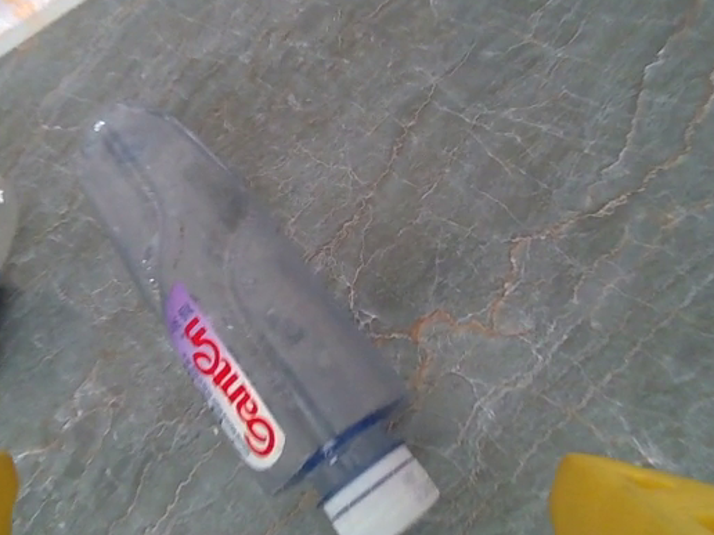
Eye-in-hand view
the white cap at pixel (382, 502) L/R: right
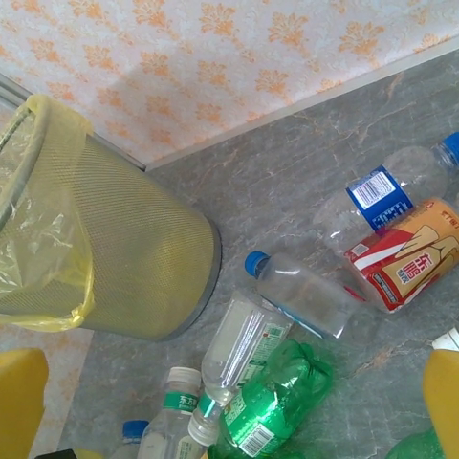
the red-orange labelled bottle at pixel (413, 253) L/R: right
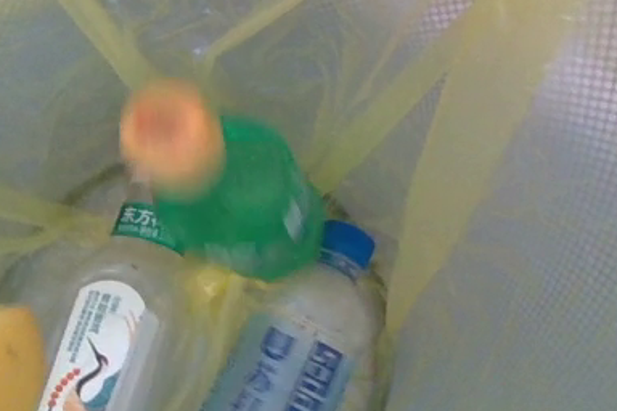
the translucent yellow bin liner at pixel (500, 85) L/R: right
